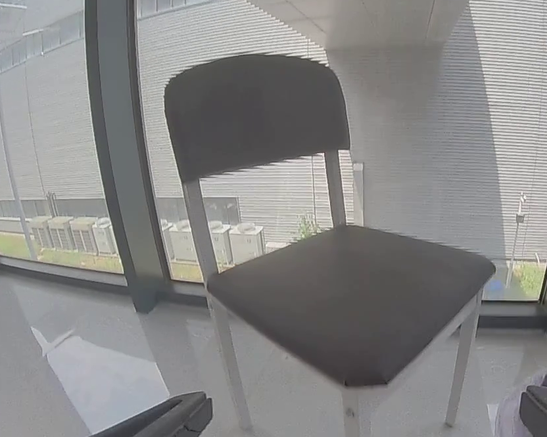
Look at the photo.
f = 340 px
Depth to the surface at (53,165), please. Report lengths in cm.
Its depth is about 144.7 cm.

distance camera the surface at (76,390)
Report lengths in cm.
Roughly 92.0 cm.

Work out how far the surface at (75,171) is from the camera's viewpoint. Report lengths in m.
Looks like 1.403 m.

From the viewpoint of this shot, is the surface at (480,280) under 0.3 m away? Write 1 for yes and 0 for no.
0

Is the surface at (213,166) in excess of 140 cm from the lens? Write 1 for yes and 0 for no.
0

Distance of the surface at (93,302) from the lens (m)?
Somewhere near 1.392 m.

